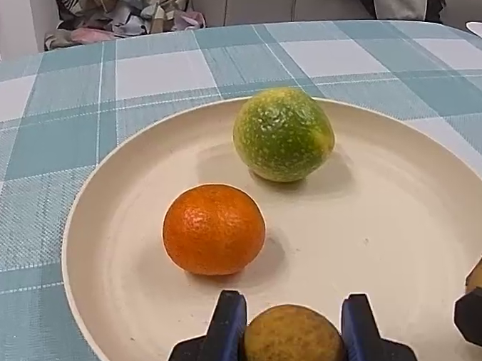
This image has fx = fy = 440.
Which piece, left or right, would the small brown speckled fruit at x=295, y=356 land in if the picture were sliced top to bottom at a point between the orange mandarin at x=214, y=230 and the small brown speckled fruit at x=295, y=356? right
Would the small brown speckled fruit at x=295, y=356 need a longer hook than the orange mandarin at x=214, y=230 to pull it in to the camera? no
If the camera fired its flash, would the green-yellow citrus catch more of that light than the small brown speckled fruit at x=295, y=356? no
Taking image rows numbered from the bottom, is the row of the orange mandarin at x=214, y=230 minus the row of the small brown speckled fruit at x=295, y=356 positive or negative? positive
